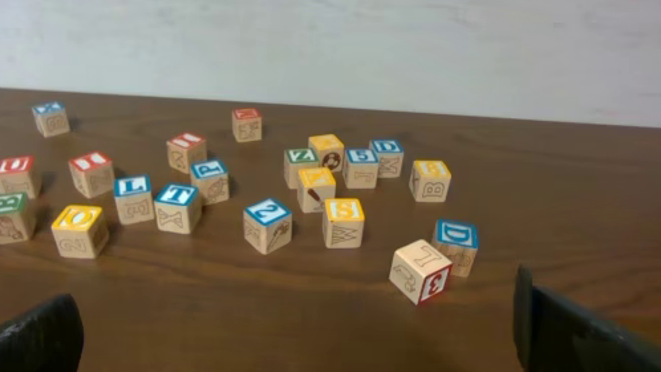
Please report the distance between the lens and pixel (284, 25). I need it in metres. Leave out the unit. 0.556
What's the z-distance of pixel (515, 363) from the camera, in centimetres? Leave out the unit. 28.8
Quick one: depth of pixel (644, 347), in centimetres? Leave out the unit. 7.3
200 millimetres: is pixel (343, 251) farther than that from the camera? yes
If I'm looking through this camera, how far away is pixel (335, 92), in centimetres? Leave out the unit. 60.6
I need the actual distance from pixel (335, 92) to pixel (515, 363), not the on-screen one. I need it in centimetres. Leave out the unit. 41.7
